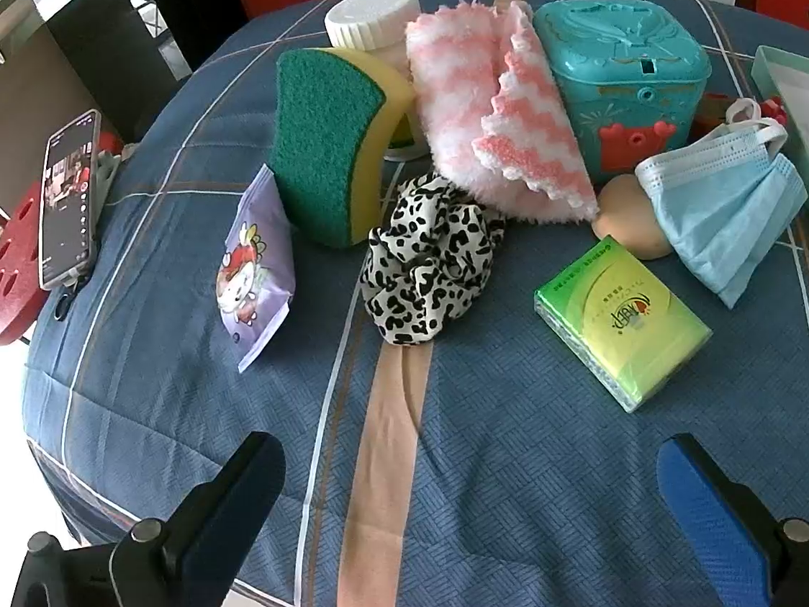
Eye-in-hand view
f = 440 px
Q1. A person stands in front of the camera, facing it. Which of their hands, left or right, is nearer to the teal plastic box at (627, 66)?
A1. left

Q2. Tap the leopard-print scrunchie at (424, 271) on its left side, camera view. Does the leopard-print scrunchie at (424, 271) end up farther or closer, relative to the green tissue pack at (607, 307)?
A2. closer

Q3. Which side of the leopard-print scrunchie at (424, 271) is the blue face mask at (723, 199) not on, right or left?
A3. left

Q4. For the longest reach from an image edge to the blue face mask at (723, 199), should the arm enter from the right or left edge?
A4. left

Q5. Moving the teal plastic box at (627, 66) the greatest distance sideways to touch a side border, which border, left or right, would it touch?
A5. left

